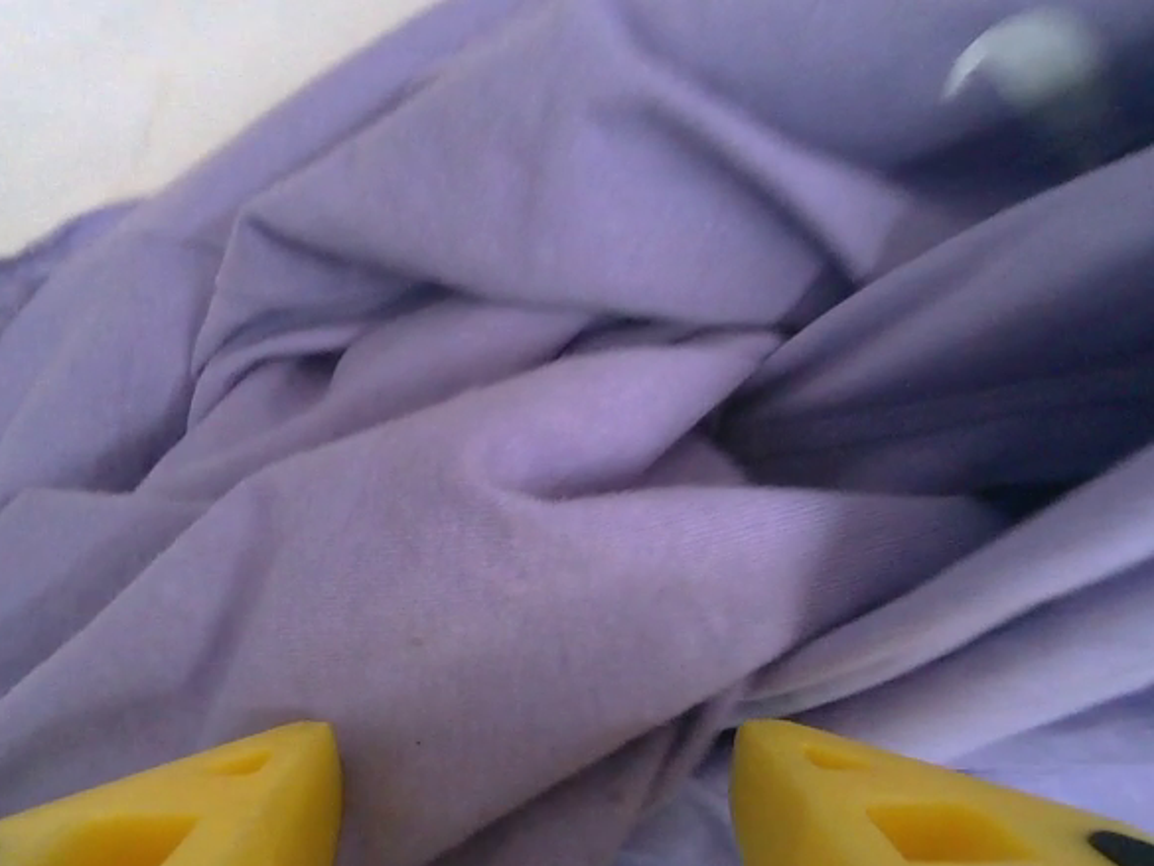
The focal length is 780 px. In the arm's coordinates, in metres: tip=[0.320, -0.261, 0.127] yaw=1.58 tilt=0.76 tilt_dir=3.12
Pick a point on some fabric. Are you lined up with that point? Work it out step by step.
Fabric: pixel (622, 379)
Going straight down, the gripper lands at: (536, 761)
Gap right in the picture ≈ 0.012 m
Gap up in the picture ≈ 0.049 m
Picture right, in the arm's axes = (cos(yaw), sin(yaw)) = (cos(1.58), sin(1.58)) = (-0.009, 1.000)
Picture up, in the arm's axes = (-sin(yaw), cos(yaw)) = (-1.000, -0.009)
Move = gap right * picture right + gap up * picture up = 0.012 * (-0.009, 1.000) + 0.049 * (-1.000, -0.009) = (-0.049, 0.012) m
Target = tip + move = (0.320, -0.261) + (-0.049, 0.012) = (0.271, -0.249) m
Distance to move = sqrt((-0.049)^2 + 0.012^2) = 0.050 m
Lined up (within 0.02 m)? 0.050 >= 0.02, so no
